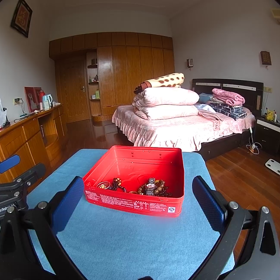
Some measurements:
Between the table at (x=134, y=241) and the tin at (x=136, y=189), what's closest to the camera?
the table

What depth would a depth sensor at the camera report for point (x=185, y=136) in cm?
114.1 cm

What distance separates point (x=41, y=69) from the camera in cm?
212.6 cm

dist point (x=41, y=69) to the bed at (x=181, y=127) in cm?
322.3 cm

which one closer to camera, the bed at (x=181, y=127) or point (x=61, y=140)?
the bed at (x=181, y=127)

